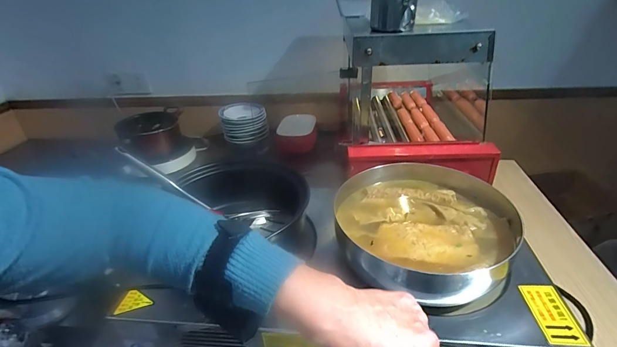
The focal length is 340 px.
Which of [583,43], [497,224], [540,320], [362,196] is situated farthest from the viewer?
[583,43]

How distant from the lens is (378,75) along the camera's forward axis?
1145 millimetres

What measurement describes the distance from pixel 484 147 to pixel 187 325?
0.670 metres

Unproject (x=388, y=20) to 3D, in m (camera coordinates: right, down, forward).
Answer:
(0.157, -0.300, 0.663)

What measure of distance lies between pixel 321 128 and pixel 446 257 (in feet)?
2.763

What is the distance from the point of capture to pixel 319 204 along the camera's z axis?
765mm

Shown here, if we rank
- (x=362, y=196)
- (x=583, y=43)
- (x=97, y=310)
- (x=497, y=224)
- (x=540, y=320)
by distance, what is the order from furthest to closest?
(x=97, y=310)
(x=583, y=43)
(x=362, y=196)
(x=497, y=224)
(x=540, y=320)

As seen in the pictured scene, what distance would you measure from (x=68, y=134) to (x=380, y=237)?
1.424 m

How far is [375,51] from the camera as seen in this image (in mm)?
660

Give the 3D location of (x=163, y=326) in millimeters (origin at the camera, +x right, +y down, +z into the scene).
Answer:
(-224, 236, 524)

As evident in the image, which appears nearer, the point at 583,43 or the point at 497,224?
the point at 497,224

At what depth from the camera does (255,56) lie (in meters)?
1.122

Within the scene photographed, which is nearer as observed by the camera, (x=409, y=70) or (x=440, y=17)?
(x=440, y=17)

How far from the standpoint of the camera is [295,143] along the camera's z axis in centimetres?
122.1

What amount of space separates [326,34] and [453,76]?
43.3cm

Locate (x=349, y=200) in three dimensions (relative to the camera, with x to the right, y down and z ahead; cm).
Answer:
(8.0, 5.3, 65.7)

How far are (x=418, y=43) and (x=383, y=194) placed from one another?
0.989 ft

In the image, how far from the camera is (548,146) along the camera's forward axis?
48.66 inches

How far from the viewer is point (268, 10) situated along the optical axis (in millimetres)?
833

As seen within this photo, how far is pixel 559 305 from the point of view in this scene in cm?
49.8

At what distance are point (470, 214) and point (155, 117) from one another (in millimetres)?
1103

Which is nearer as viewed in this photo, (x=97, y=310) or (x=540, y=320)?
(x=540, y=320)

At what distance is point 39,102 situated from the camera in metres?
1.360
